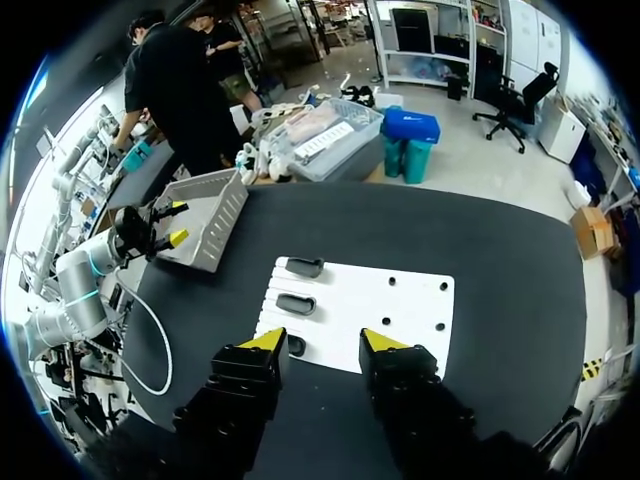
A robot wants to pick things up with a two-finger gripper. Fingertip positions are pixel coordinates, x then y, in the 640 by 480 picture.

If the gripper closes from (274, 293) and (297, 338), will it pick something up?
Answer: No

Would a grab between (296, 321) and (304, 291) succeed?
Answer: Yes

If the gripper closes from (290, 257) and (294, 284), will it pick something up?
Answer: Yes

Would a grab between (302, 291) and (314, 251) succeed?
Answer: Yes

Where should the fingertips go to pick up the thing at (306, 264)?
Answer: [[304, 284], [310, 257]]

